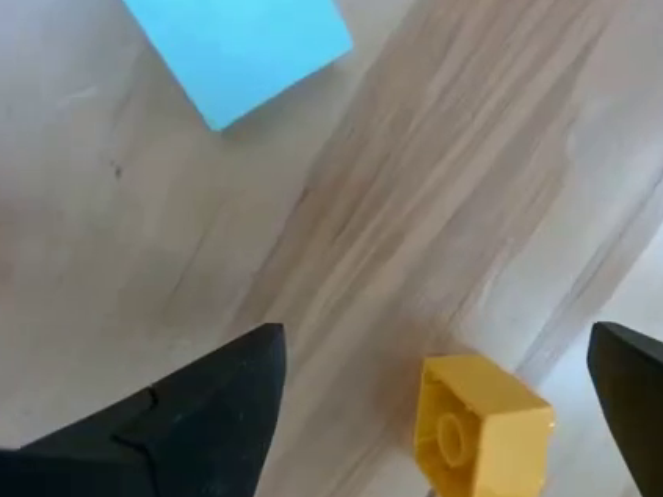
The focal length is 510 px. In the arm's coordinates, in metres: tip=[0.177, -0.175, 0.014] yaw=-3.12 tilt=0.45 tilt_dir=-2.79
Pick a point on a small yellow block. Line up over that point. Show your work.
Small yellow block: at (483, 441)
Spot straight below the gripper: (386, 306)
Error right in the image ≈ 0.010 m
Error up in the image ≈ -0.023 m
Image right, in the arm's axes = (cos(yaw), sin(yaw)) = (cos(-3.12), sin(-3.12)) = (-1.000, -0.022)
Image up, in the arm's axes = (-sin(yaw), cos(yaw)) = (0.022, -1.000)
Move = error right · image right + error up · image up = 0.010 · (-1.000, -0.022) + (-0.023) · (0.022, -1.000) = (-0.011, 0.023) m
Target = tip + move = (0.177, -0.175) + (-0.011, 0.023) = (0.166, -0.152) m
Distance to move = √((-0.011)² + 0.023²) = 0.025 m
Lined up already (within 0.02 m)? 0.025 ≥ 0.02, so no
